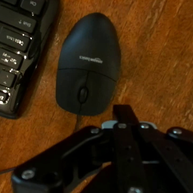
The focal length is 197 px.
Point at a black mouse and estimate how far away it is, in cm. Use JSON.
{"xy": [89, 64], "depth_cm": 18.1}
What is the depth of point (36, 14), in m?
0.189
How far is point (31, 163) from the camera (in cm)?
9.2
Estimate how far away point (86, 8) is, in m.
0.207
